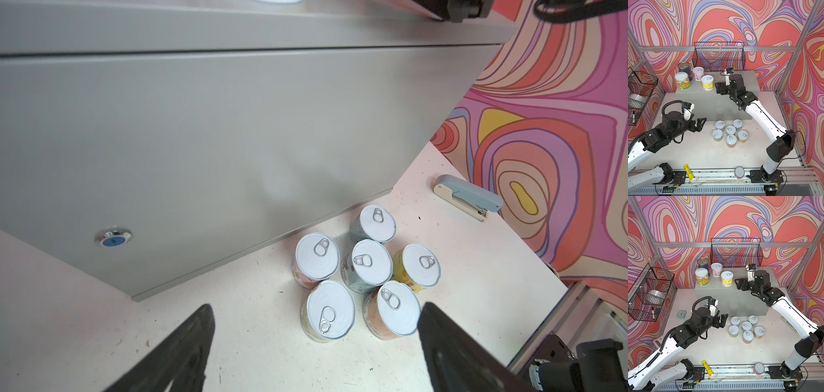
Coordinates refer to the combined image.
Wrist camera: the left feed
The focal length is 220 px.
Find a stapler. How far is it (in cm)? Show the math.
Position in the image: (467, 196)
Opposite edges: (462, 209), (473, 184)
Span in pixels = sqrt((473 - 462)^2 + (209 - 184)^2) = 27 px
Actual span: about 6.7 cm
Distance = focal length * actual span / span in pixels = 220 * 6.7 / 27 = 54.6 cm
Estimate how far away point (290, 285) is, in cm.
38.7
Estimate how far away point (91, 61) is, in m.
0.110
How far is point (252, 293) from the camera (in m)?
0.366
